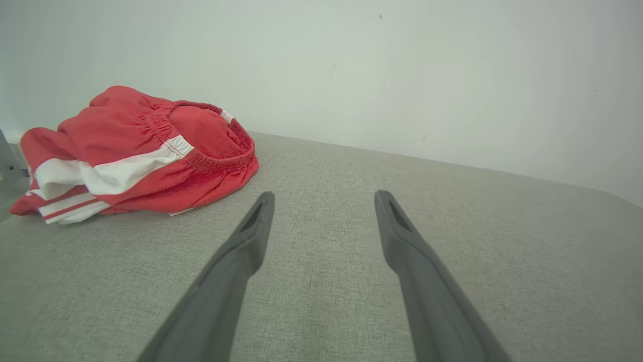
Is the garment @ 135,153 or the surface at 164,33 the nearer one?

the garment @ 135,153

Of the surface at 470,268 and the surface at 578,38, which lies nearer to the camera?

the surface at 470,268

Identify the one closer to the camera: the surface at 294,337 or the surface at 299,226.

the surface at 294,337

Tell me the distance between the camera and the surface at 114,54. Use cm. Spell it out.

fifty-seven centimetres

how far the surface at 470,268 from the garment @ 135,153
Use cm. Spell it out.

thirty-four centimetres

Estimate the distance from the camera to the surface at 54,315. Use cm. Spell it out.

sixteen centimetres

